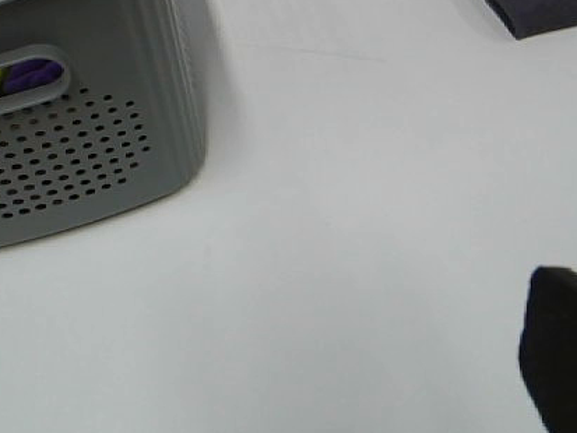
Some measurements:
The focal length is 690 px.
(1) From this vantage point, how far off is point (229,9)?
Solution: approx. 549mm
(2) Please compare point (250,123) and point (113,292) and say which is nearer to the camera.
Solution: point (113,292)
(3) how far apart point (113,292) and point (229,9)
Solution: approx. 262mm
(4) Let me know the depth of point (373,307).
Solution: approx. 391mm
